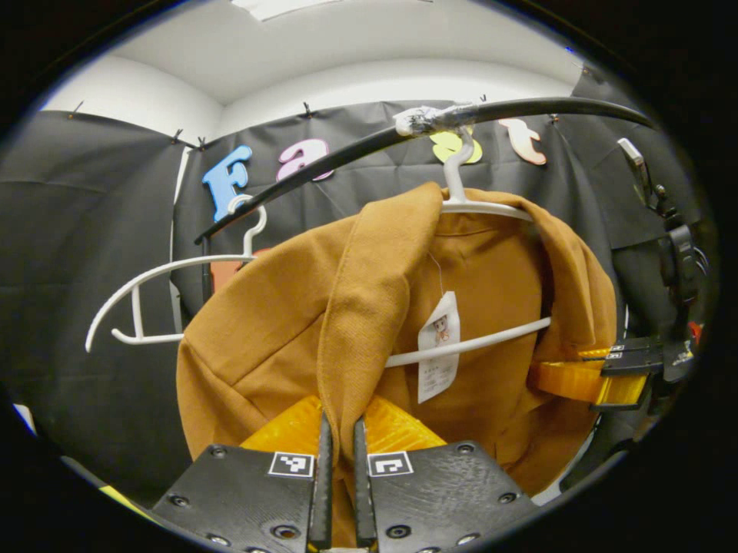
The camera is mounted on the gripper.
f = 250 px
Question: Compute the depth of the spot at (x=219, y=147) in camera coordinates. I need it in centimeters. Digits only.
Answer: 76.6

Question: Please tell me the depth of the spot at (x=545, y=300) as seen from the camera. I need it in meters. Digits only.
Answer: 0.147

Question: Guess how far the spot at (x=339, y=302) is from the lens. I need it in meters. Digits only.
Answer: 0.101

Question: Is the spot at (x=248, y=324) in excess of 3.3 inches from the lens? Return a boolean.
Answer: true

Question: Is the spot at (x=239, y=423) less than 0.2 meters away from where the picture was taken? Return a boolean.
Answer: true

